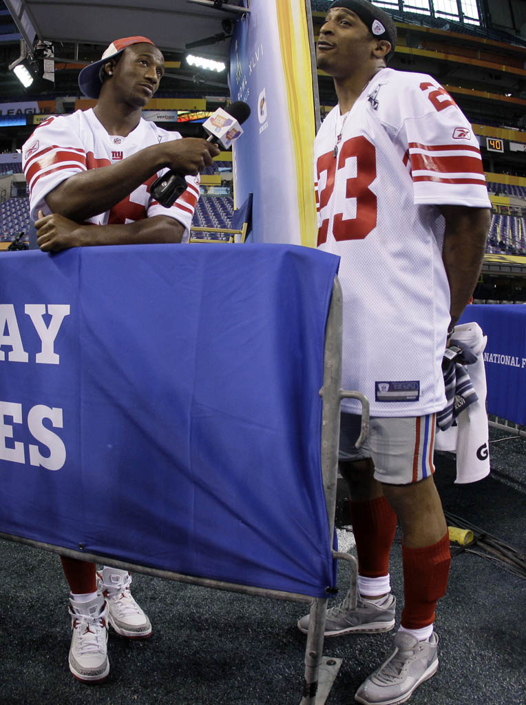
The red sock at (425, 582) measures 0.4 feet across.
The estimated length of the player wearing backward cap at (107, 209) is 5.8 feet.
Physically, the gray and white sneaker at (356, 617) is about 0.9 feet in length.
The physical width of the white sneaker with red accents at (89, 639) comes out to 0.3 feet.
The real-world width of the gray and white sneaker at (356, 617) is close to 0.4 feet.
